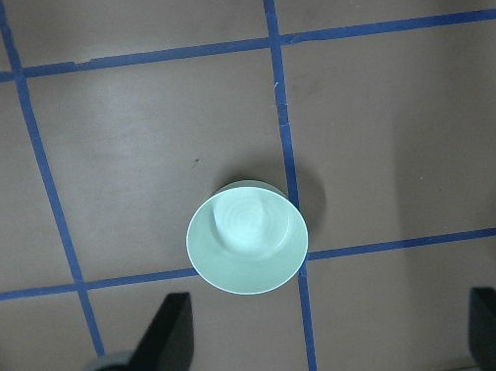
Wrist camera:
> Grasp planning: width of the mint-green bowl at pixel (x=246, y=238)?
11.9 centimetres
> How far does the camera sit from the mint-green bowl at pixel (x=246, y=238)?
48.9 centimetres
